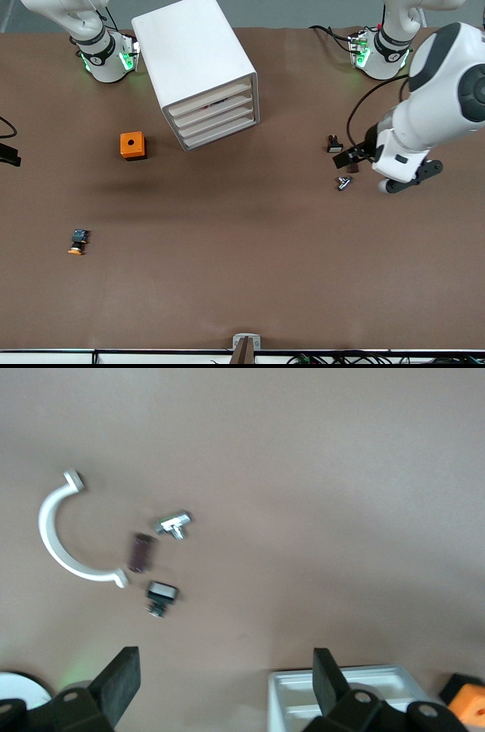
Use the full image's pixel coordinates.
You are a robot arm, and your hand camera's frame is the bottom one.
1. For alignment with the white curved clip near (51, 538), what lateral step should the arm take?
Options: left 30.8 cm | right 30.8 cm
left 30.8 cm
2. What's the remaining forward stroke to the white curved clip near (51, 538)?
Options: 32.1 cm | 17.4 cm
32.1 cm
